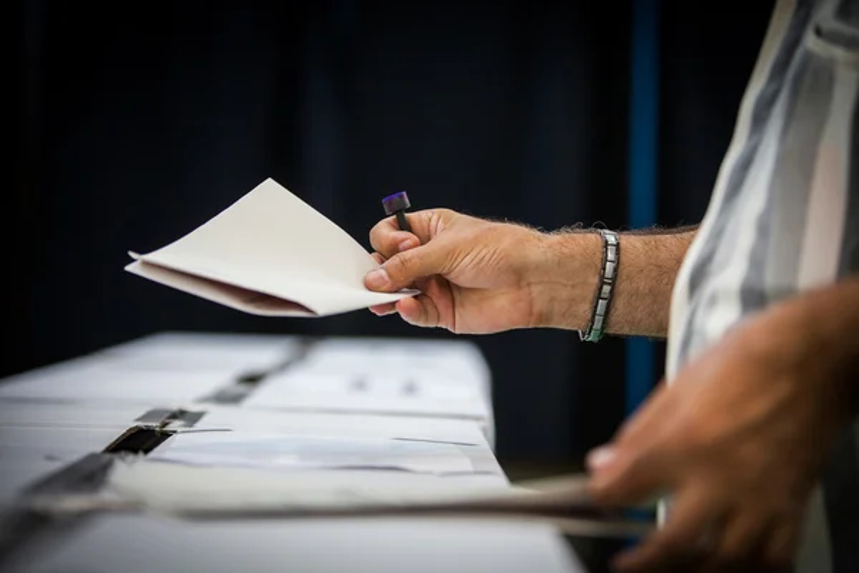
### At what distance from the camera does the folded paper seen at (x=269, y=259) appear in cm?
78.4 cm

